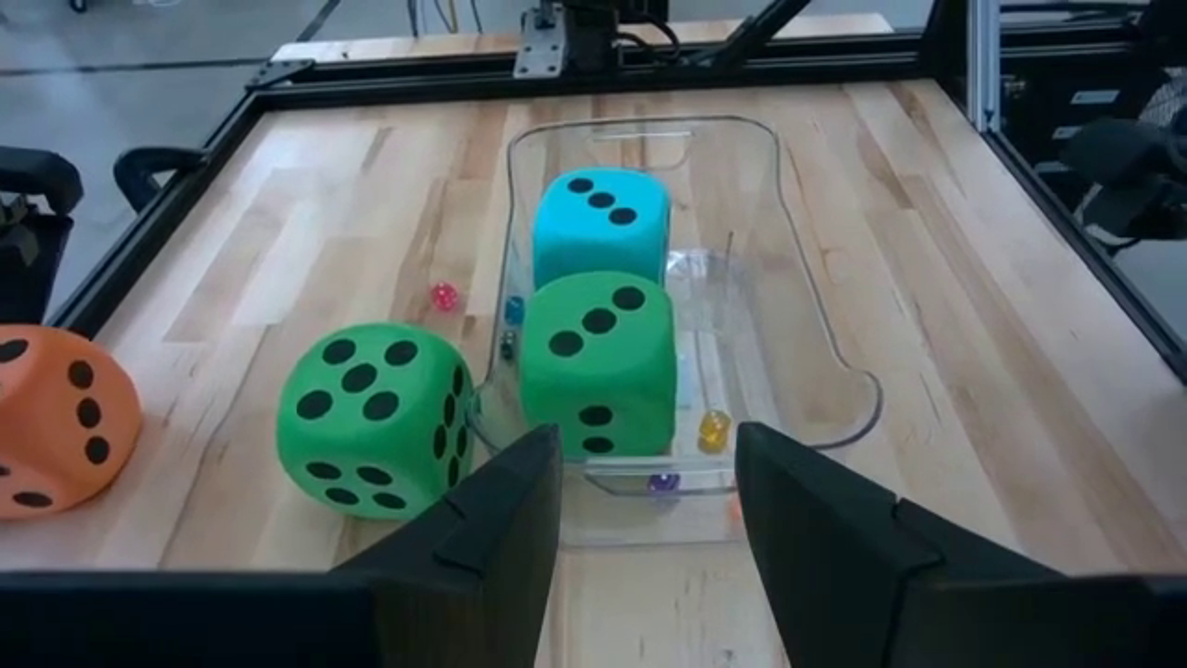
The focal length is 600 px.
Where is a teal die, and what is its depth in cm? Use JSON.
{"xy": [599, 232], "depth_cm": 35.2}
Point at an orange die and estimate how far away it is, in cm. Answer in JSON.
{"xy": [67, 392], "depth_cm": 31.8}
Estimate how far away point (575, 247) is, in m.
0.352
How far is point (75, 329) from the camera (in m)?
0.420
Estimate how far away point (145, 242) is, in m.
0.488
